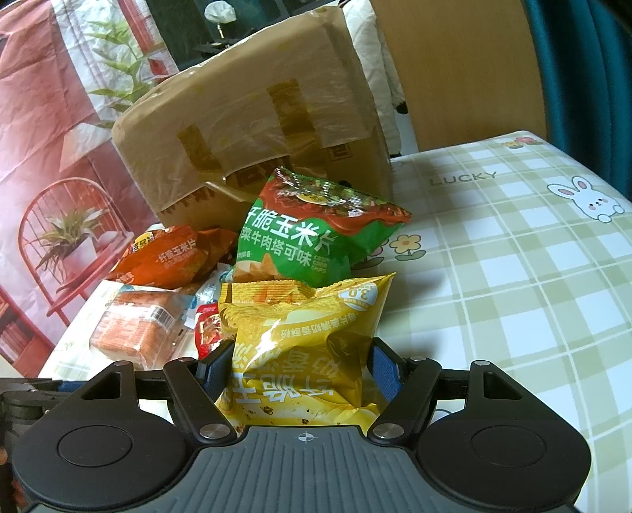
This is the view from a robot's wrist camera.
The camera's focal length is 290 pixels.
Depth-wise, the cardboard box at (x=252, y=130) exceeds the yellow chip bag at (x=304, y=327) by 132 mm.
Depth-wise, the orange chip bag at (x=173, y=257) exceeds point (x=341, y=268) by 68 mm.
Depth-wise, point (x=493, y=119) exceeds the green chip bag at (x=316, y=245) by 256 mm.
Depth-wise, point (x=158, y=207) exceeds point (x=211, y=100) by 114 mm.
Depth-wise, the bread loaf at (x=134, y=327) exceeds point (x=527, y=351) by 124 mm.
